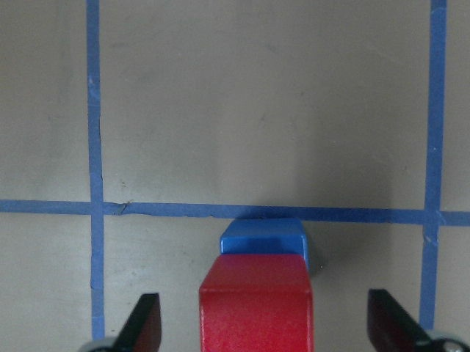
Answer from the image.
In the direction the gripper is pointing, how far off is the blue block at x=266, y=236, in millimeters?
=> About 37 mm, forward only.
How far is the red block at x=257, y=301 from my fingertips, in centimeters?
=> About 1.0 cm from the red block at x=257, y=301.
